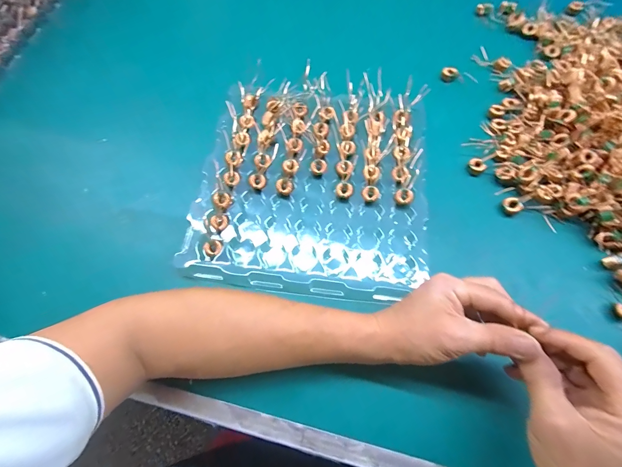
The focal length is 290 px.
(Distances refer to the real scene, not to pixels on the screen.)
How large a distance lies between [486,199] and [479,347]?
0.213 m

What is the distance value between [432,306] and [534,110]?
33.3cm

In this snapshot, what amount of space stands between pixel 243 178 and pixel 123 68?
0.542m

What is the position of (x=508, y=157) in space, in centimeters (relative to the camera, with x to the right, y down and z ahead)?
(25.6, -9.9, 37.5)

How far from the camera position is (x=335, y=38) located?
109.9 centimetres

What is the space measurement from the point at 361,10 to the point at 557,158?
3.145 feet

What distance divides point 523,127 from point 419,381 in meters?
0.354

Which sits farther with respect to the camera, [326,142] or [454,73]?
[454,73]

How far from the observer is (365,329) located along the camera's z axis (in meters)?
0.263

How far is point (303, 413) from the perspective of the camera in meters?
0.288

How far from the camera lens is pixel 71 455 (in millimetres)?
187

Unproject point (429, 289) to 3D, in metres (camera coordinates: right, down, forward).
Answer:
(0.108, 0.051, 0.263)

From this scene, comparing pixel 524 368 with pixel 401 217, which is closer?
pixel 524 368

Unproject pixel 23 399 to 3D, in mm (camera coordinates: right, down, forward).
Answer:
(-170, 99, 171)

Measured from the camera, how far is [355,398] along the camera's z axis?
29.1cm

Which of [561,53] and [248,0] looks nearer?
[561,53]

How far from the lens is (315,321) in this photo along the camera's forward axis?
26.4 centimetres

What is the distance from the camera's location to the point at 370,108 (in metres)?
0.403

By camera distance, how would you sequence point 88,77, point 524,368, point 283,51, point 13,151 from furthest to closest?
point 283,51
point 88,77
point 13,151
point 524,368

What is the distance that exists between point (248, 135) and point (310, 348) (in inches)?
11.44

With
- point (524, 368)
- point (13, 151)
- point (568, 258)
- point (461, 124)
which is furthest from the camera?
point (13, 151)

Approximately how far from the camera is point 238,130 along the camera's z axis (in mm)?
391

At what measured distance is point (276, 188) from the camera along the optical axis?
0.372m
